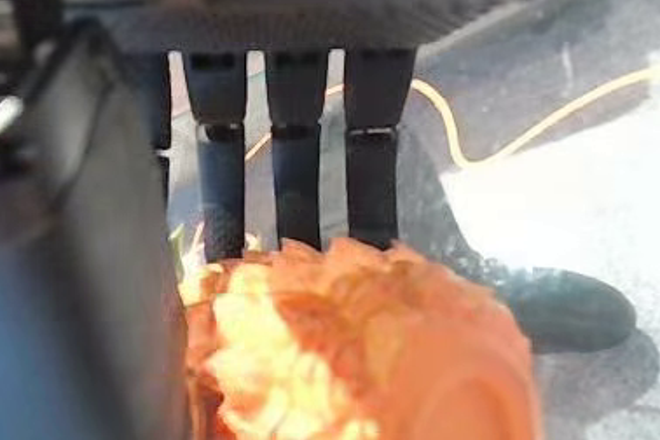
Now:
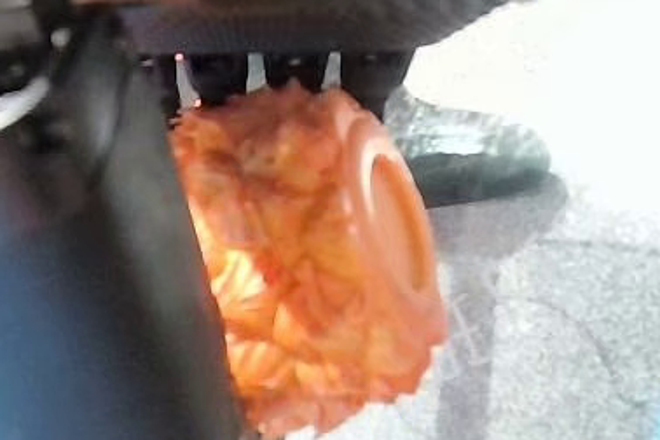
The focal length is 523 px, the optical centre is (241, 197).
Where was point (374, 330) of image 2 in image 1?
out of view
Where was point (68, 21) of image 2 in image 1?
on the gripper
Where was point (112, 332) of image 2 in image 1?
on the gripper
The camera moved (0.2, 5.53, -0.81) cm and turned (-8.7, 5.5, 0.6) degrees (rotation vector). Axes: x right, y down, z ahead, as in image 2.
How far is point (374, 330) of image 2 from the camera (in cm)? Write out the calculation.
Same point in image 1: out of view, so can't triangulate
Depth by eye ≈ 10.3 cm
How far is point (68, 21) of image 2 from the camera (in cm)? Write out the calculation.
Same point in image 1: it moves with the camera, so can't triangulate
Depth by eye ≈ 5.3 cm
